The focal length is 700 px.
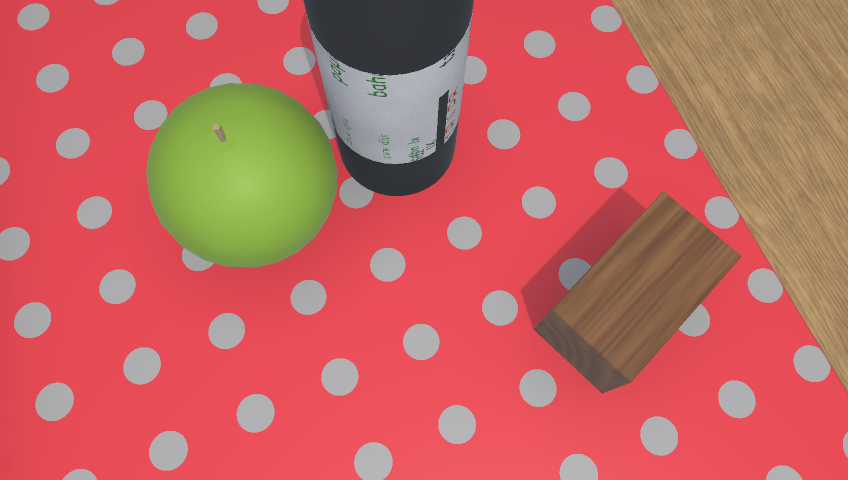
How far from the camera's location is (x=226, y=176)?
0.275m

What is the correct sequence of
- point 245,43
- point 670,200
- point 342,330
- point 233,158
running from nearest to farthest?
point 233,158, point 670,200, point 342,330, point 245,43

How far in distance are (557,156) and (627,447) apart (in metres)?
0.145

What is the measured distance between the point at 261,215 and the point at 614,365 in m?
0.154

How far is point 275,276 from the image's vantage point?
33.9cm

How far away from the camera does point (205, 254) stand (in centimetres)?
29.6

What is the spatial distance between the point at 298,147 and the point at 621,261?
0.143 m

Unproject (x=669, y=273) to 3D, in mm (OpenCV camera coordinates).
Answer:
(103, 14, 294)

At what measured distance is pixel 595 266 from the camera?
29.4cm

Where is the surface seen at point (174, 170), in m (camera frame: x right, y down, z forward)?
(-0.099, -0.028, 0.279)

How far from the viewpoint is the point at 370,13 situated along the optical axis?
21.5 cm

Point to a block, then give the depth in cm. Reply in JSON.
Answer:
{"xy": [637, 294], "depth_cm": 29.1}

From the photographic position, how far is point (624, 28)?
384 mm

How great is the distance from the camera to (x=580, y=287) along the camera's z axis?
0.291 m

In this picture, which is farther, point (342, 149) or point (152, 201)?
point (342, 149)

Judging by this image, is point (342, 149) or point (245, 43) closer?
point (342, 149)

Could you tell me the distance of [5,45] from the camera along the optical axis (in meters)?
0.376

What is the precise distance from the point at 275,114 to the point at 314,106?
82 millimetres
